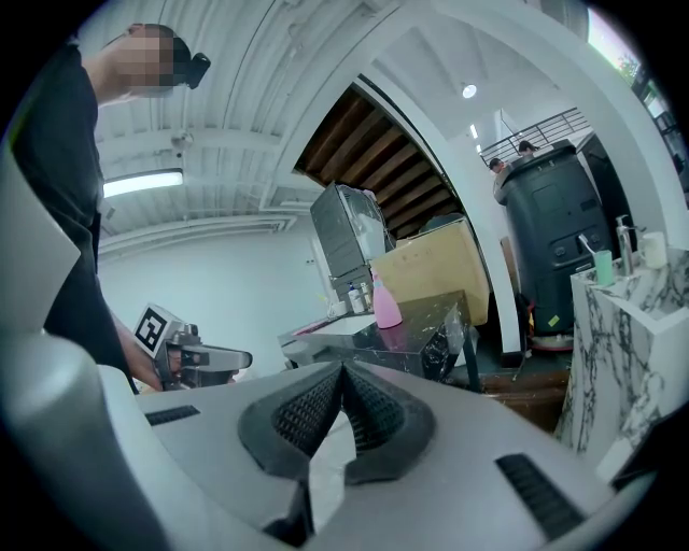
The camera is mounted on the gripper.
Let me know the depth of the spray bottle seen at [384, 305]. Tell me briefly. From the viewpoint of this photo, the spray bottle seen at [384, 305] is 1.7 ft away.
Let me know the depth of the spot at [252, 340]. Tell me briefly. From the viewpoint of this photo, the spot at [252, 340] is 7.1 ft away.
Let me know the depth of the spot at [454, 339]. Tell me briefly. From the viewpoint of this photo, the spot at [454, 339] is 1.3 ft away.
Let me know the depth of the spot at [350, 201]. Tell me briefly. From the viewpoint of this photo, the spot at [350, 201] is 4.6 ft away.
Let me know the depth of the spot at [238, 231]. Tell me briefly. From the viewpoint of this photo, the spot at [238, 231] is 7.6 ft away.
